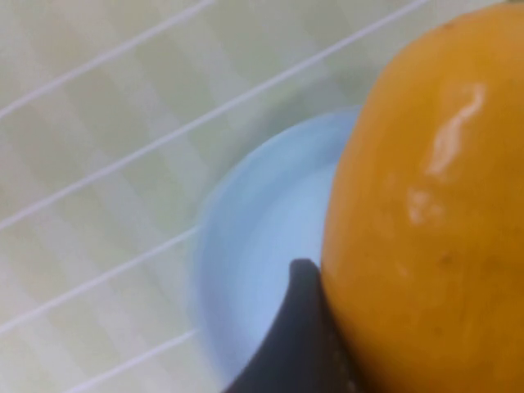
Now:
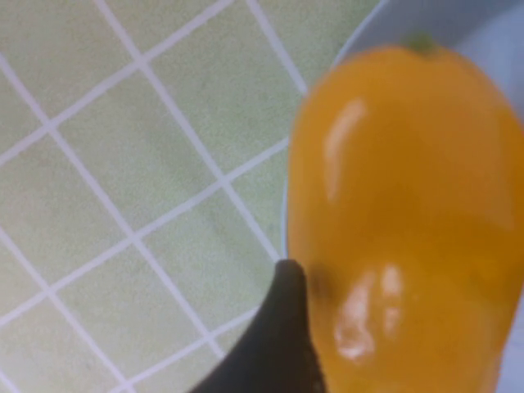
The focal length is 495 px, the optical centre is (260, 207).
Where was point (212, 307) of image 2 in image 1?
[159, 326]
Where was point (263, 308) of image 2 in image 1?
on the gripper
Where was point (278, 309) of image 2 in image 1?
on the gripper
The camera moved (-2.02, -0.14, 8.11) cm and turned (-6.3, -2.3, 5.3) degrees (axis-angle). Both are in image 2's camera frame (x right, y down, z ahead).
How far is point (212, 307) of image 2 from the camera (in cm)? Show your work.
Same point in image 1: (159, 326)
Lens distortion: small
Without the rotation = (159, 326) rotated by (6.3, 2.3, -5.3) degrees = (190, 277)
Parallax in y = 277 - 307 = -30 px
Pixels from centre = 277 - 207 = 70 px
Depth = (focal length * move down - pixels from centre * move ahead) / parallax = (495 * (-0.14) - 70 * 8.11) / (-30) = (-69.3 - 567.7) / (-30) = -637 / (-30) = 21.2 cm
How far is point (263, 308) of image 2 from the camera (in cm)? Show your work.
Same point in image 1: it moves with the camera, so can't triangulate
Depth ≈ 9.4 cm
